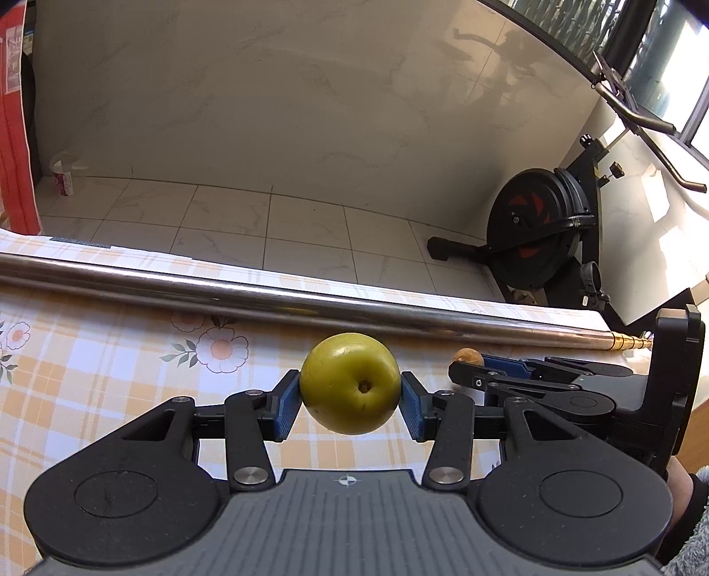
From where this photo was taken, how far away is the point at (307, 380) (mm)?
133 mm

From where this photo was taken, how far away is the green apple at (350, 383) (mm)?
128 mm

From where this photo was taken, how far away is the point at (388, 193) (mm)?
1302 mm

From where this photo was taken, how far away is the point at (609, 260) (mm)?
968 mm

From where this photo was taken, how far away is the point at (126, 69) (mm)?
729 mm

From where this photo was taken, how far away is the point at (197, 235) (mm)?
983 mm

